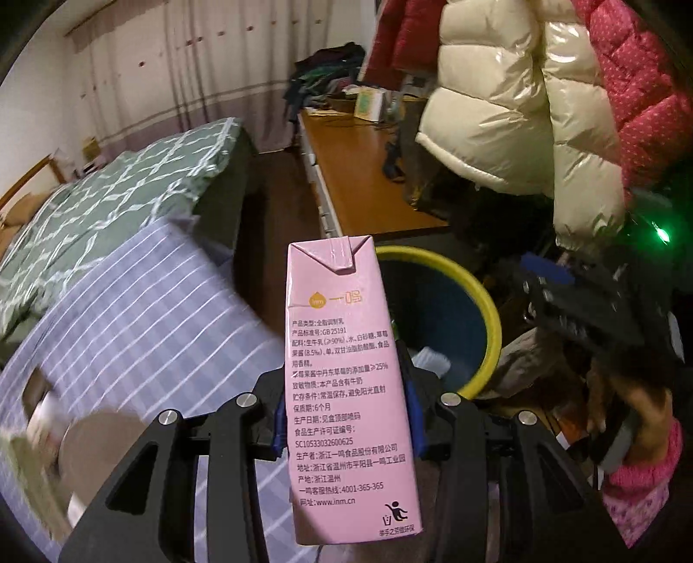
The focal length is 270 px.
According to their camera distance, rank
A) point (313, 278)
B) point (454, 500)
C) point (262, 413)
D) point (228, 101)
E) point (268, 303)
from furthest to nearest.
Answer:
point (228, 101) → point (268, 303) → point (313, 278) → point (262, 413) → point (454, 500)

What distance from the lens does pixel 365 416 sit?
0.252 feet

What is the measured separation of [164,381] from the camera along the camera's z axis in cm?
18.9

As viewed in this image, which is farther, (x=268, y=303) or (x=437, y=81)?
(x=268, y=303)

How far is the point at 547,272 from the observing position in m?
0.19

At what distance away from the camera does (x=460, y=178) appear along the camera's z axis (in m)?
0.55

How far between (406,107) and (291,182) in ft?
5.42

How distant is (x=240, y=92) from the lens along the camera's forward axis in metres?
1.98

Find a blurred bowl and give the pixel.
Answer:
[100, 446]

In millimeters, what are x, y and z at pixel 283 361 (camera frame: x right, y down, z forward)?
(-51, 64, 210)

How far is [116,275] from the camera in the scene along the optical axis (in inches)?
10.22

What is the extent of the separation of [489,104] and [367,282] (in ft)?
1.10

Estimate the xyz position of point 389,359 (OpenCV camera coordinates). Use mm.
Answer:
(15, 26, 88)

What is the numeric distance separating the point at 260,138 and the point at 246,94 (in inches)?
20.58

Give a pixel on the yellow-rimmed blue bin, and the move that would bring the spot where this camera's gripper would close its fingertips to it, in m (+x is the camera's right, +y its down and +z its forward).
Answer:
(480, 311), offset (0.177, 0.000, 0.183)

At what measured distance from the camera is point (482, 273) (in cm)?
61.0

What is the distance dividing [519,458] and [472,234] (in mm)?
437

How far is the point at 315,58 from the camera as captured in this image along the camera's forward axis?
1.66 m

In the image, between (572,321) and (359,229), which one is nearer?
(572,321)

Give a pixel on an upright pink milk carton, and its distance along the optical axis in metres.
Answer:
[347,390], 0.082 metres
